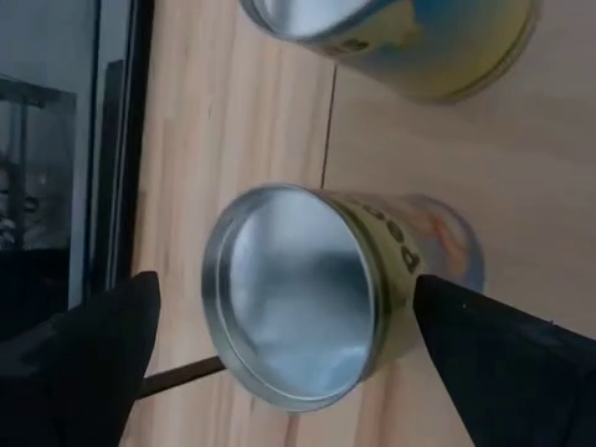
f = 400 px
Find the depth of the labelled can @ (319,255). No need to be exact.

4 inches.

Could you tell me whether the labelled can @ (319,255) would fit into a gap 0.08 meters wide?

Yes.

